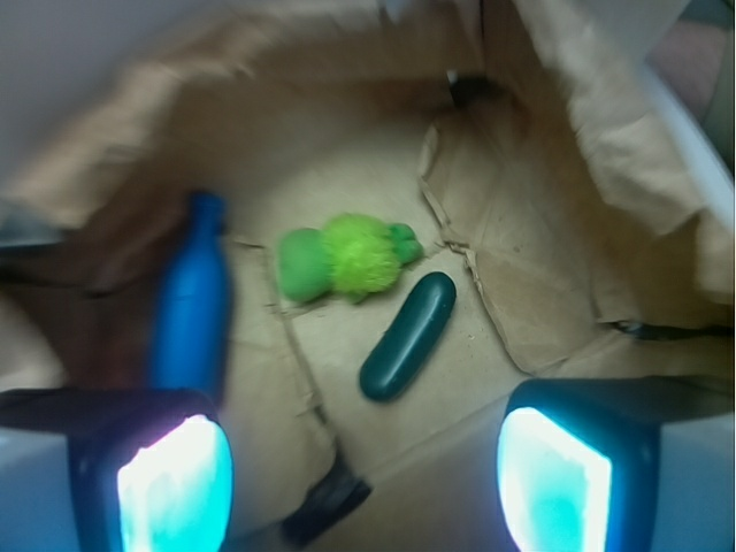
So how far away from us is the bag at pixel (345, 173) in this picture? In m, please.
approx. 0.220 meters

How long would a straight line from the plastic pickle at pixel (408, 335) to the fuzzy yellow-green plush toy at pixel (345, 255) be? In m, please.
approx. 0.050 meters

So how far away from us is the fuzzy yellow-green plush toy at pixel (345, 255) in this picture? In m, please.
approx. 0.184 meters

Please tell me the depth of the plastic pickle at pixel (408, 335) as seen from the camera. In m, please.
approx. 0.188 meters

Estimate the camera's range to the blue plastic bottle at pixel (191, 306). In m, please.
approx. 0.185 meters

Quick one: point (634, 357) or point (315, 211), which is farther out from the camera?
point (315, 211)

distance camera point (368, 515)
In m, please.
approx. 0.188 meters

